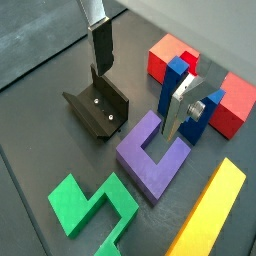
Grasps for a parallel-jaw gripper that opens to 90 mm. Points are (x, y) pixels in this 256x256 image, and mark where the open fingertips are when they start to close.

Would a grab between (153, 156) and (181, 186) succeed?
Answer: Yes

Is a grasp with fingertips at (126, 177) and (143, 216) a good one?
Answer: No

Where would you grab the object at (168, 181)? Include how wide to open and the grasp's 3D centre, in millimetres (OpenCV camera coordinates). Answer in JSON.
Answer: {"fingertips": [[125, 127], [155, 156]], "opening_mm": 79, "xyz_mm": [29, 21, 321]}

